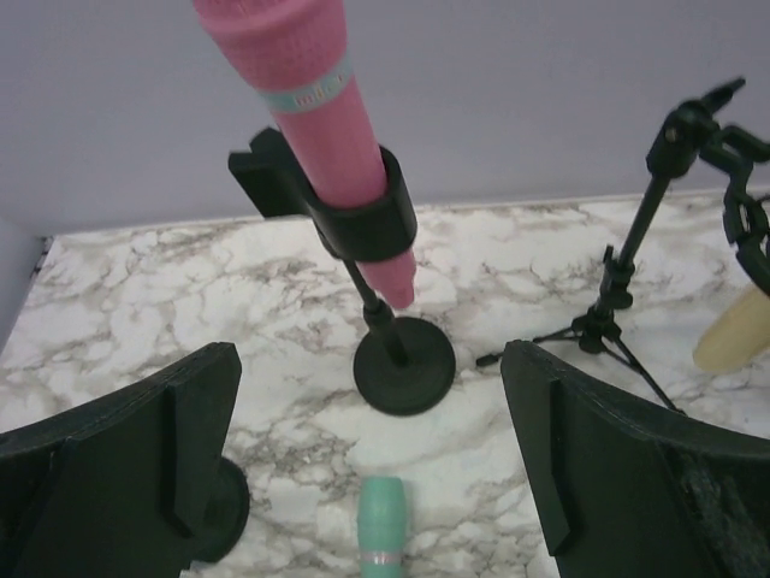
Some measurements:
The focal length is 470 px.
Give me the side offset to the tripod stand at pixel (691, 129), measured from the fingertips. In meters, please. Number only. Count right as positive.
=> +0.149
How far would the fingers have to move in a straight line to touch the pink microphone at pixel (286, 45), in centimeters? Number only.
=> 9.6
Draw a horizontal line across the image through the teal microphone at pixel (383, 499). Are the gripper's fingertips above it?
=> yes
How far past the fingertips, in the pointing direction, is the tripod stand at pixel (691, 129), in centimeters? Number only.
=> 11.8
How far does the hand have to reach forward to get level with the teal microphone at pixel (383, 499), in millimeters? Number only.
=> 47
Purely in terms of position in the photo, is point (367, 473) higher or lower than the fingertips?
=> lower
